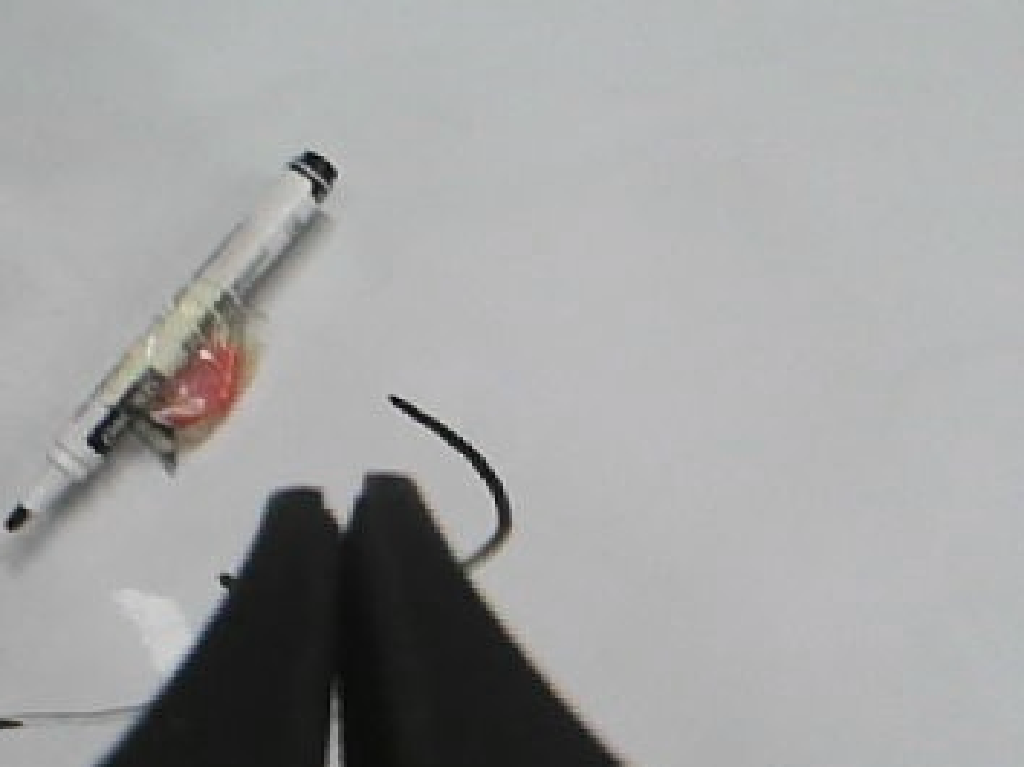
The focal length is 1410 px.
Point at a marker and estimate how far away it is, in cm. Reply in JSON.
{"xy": [279, 218], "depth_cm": 41.9}
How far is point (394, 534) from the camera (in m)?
0.101
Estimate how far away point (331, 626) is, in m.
0.088
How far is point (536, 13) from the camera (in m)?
0.454
